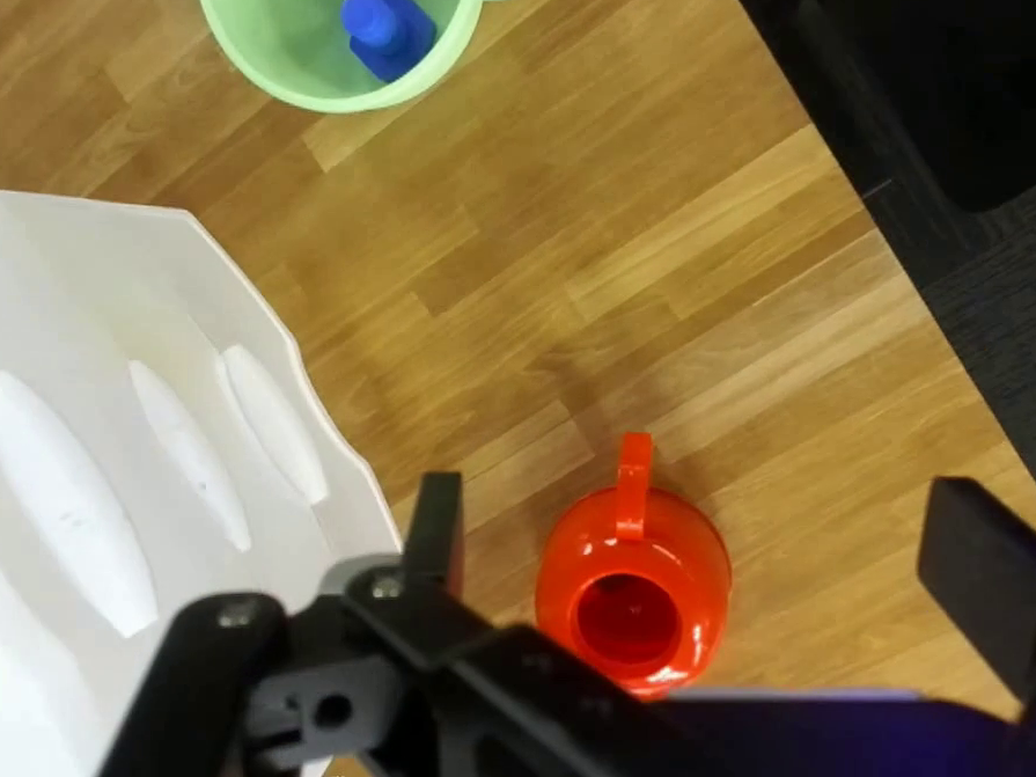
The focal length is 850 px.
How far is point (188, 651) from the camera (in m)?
0.100
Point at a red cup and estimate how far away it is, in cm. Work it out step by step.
Pixel: (634, 569)
Edge pixels: (566, 510), (721, 632)
Span in the image = √((721 - 566)² + (632 - 510)²) = 197 px
Real span ≈ 10.5 cm
Depth = focal length · real span / span in the image = 850 · 10.5 / 197 = 45.3 cm
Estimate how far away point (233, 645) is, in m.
0.101
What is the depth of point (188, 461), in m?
0.308
